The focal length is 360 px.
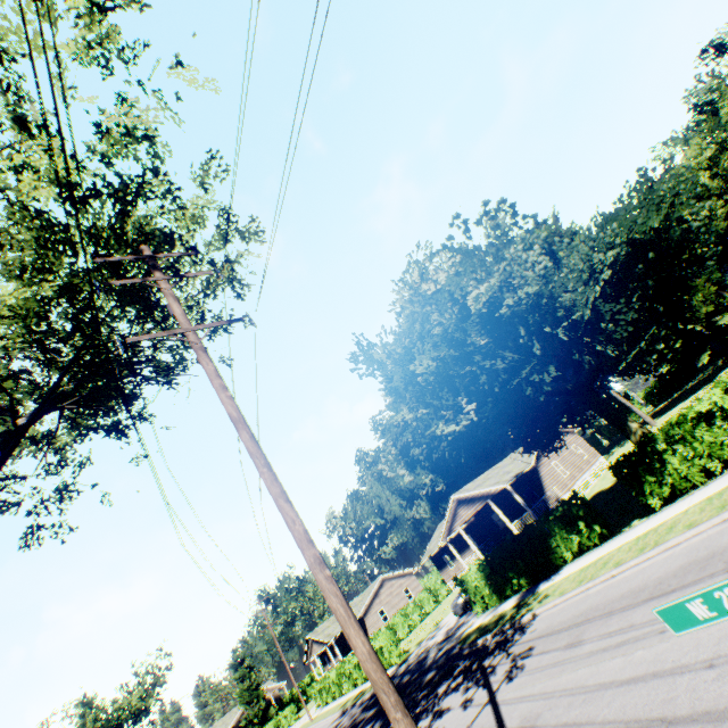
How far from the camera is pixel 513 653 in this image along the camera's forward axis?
12016 millimetres

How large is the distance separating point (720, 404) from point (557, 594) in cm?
862

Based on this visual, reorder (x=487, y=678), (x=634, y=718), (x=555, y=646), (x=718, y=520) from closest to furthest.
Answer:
(x=634, y=718), (x=718, y=520), (x=555, y=646), (x=487, y=678)

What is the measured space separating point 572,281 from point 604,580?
9.68m

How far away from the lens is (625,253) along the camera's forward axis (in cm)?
1231

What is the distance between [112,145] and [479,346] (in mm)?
12822

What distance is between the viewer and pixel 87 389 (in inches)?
584

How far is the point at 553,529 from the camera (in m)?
16.7

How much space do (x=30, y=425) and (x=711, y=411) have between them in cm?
1985

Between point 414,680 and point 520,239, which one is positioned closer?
point 520,239

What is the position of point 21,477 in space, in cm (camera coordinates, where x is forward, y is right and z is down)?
(1244, -1172, 387)

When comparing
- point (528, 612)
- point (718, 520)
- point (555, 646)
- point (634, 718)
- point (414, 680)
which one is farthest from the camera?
point (414, 680)

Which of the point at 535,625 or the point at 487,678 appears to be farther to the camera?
the point at 535,625

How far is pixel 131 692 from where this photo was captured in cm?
4081

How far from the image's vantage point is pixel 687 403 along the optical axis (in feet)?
113

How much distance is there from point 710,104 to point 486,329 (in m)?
93.9

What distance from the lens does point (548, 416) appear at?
665 inches

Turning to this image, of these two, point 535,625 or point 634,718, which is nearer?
point 634,718

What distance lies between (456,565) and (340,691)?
16.6 metres

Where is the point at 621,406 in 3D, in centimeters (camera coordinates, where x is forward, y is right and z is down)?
(5472, 3873, 641)

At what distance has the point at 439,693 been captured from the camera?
554 inches

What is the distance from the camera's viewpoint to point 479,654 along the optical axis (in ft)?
48.0

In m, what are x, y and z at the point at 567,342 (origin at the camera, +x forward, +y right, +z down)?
(12.57, 7.01, -0.73)
